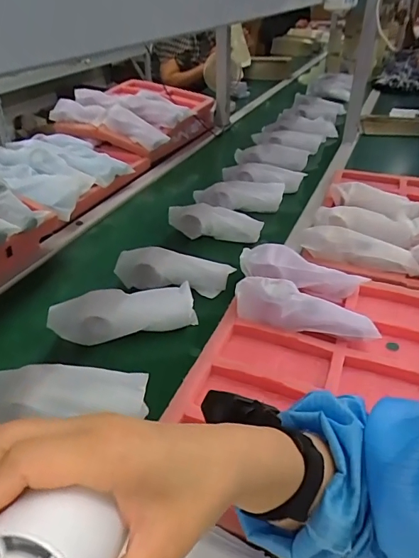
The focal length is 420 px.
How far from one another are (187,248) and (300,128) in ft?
2.057

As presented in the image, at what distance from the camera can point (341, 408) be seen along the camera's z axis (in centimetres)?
33.8

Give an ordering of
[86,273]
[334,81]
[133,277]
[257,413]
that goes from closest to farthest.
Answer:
1. [257,413]
2. [133,277]
3. [86,273]
4. [334,81]

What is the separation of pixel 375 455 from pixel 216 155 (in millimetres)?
1096

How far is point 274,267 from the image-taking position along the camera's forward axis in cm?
64.2

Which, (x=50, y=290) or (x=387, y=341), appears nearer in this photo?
(x=387, y=341)

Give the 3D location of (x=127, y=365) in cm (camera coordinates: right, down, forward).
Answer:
(-12.2, 12.8, 61.8)

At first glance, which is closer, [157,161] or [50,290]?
[50,290]

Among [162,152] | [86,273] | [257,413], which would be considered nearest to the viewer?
[257,413]

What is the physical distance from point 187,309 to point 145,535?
451mm

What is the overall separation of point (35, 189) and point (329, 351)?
0.678 metres

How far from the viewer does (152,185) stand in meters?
1.126

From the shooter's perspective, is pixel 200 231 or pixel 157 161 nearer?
pixel 200 231

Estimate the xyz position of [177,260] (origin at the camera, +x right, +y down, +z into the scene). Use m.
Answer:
(-0.053, -0.031, 0.684)

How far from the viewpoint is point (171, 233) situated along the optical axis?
84.8 centimetres

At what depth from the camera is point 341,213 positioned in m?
0.800

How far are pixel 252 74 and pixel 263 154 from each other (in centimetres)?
110.4

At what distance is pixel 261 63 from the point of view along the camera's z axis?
201.7cm

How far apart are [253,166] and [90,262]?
44.8 centimetres

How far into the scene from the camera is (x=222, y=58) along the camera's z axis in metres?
1.163

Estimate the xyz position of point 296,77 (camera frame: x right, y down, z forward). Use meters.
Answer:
(0.458, -1.063, 2.190)

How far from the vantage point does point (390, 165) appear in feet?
4.617

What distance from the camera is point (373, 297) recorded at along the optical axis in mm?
661
